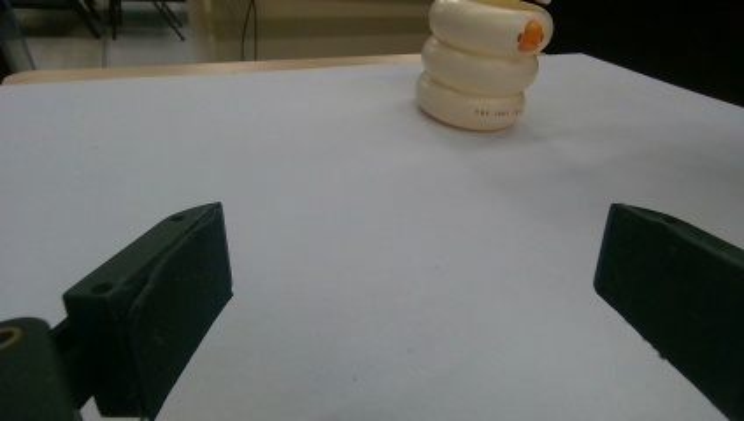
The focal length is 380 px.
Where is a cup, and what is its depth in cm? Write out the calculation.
Position in the image: (481, 74)
Endpoints: (422, 51), (535, 73)
Span in pixels = √((535 − 422)² + (73 − 51)²) = 115 px
Physical span ≈ 9.8 cm
Distance = focal length × physical span ÷ span in pixels = 380 × 9.8 ÷ 115 = 32.4 cm
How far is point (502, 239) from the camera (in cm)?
22.5
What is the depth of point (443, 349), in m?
0.161
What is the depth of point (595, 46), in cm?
84.9
